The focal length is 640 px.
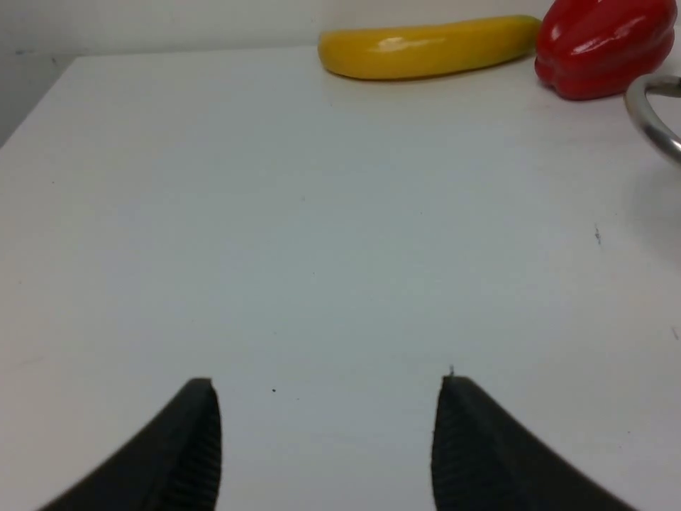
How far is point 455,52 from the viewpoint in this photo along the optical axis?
47.8cm

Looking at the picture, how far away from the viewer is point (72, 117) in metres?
0.483

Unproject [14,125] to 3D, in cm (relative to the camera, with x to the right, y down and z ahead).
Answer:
(-32.7, -13.0, 63.4)

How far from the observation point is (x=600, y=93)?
44.8cm

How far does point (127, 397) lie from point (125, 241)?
0.370 feet

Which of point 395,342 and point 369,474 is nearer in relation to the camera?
point 369,474

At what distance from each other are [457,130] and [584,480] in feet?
1.226

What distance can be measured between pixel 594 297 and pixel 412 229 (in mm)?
100

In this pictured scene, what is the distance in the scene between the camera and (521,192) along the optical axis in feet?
1.248

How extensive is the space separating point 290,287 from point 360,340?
52 mm

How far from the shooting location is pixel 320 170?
41.0cm

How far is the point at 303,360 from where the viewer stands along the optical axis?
0.294 metres

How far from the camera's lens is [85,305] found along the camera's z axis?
329 mm

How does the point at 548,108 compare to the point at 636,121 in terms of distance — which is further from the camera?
the point at 548,108

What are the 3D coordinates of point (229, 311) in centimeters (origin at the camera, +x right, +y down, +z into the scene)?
(-5.6, 2.8, 32.0)

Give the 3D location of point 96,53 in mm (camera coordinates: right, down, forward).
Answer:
(-221, -183, 575)

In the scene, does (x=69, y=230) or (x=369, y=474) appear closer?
(x=369, y=474)

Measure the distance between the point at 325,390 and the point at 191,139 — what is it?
24.0 centimetres

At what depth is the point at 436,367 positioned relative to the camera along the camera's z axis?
288 mm

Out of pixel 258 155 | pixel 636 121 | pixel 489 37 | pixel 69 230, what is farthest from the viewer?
pixel 489 37

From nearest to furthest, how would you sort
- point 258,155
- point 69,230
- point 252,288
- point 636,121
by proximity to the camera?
1. point 636,121
2. point 252,288
3. point 69,230
4. point 258,155

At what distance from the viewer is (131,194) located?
40.2cm

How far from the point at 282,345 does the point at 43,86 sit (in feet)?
1.452
